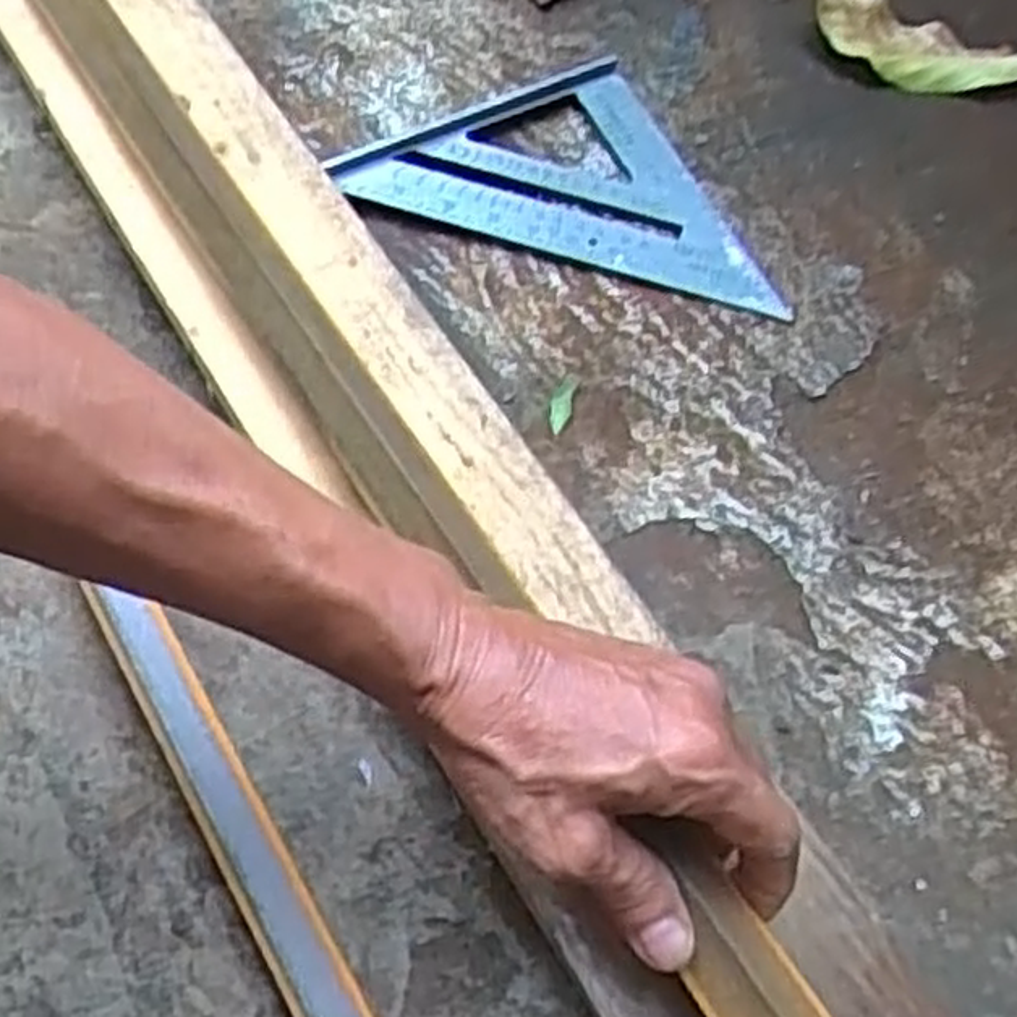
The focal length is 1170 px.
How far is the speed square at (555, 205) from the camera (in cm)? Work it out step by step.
Opposite edges: (322, 164), (779, 297)
Physical size: about 24.8 cm
Apparent size = sqrt((779 - 322)^2 + (297 - 164)^2) = 476 px
Distance from the camera = focal length * physical size / apparent size = 1170 * 24.8 / 476 = 61.0 cm
